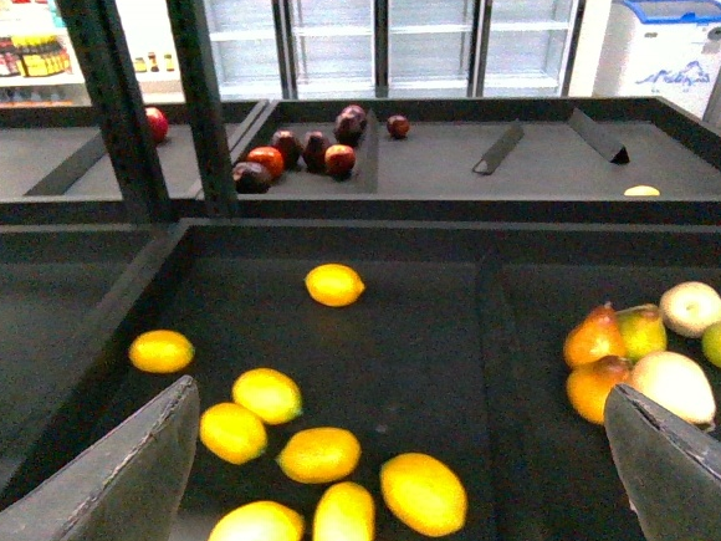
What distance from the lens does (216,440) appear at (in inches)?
20.67

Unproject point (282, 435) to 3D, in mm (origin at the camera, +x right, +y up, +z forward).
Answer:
(-92, -195, 577)

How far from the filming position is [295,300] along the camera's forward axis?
2.644ft

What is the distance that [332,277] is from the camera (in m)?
0.774

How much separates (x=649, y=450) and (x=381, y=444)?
51.2cm

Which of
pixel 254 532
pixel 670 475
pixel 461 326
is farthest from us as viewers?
pixel 461 326

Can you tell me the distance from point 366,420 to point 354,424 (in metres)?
0.015

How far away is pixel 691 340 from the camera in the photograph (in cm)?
67.6

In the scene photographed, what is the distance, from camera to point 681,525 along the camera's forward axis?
7.7 centimetres

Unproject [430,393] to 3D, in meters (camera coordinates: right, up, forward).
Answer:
(0.090, -0.159, 0.633)

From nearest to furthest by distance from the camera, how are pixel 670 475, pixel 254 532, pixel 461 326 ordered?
1. pixel 670 475
2. pixel 254 532
3. pixel 461 326

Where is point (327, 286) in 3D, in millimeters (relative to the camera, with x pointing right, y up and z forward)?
(-51, -25, 768)

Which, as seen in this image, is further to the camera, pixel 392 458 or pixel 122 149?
pixel 122 149

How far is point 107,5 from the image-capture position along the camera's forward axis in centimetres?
72.7

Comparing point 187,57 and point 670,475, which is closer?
point 670,475

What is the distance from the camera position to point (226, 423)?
531 millimetres

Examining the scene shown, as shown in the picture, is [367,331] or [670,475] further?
[367,331]

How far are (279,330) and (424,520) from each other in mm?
377

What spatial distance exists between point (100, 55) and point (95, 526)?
0.839 meters

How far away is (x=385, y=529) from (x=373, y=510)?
0.030 metres

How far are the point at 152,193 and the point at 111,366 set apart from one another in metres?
0.359

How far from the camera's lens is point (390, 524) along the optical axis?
0.479m

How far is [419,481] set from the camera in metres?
0.462
